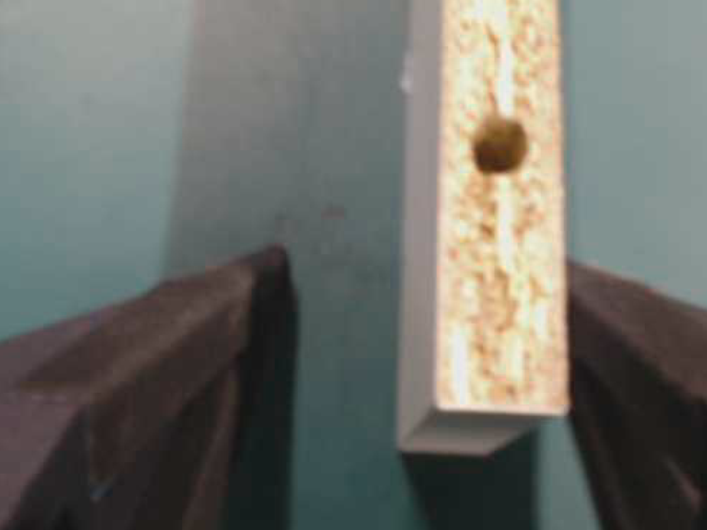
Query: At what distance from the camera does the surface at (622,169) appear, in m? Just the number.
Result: 0.173
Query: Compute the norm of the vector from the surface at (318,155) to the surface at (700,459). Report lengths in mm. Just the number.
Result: 103
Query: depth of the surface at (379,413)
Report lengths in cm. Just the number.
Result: 15.4
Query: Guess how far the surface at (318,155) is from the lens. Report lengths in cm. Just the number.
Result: 16.8
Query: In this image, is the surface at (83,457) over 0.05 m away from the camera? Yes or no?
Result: yes
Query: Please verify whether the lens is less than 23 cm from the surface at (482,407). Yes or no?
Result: yes
